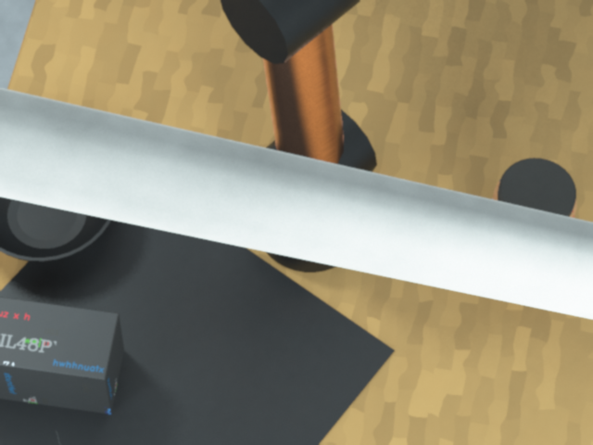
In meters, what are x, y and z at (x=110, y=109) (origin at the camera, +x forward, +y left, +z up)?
(1.750, 0.174, 0.106)

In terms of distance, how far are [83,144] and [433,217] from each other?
17.4cm

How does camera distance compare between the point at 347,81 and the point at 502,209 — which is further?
the point at 347,81

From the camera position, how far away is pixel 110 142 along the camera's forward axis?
0.840m

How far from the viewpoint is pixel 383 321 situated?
165.1cm

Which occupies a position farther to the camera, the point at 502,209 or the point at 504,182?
the point at 504,182

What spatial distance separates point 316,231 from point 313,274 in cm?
79.7

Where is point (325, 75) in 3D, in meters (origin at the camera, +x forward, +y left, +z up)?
(1.465, -0.023, 0.115)

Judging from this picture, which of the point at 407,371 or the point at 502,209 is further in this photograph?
the point at 407,371

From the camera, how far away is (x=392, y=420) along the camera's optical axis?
1.606 m

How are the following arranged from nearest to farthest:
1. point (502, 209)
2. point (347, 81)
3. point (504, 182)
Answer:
1. point (502, 209)
2. point (504, 182)
3. point (347, 81)

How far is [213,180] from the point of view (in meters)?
0.855

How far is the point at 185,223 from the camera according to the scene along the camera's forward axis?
86.1cm

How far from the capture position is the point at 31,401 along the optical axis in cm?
160.3

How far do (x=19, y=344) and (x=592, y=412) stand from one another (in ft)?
1.620

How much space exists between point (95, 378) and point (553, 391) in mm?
398

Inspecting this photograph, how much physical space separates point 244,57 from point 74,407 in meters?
0.389

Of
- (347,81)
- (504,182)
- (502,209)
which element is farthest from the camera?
(347,81)

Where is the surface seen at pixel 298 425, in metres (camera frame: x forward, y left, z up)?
(1.601, -0.002, -0.174)

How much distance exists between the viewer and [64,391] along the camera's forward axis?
5.158 ft

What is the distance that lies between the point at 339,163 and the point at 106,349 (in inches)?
9.81

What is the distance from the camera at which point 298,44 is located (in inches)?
54.75

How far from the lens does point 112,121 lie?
0.848 metres
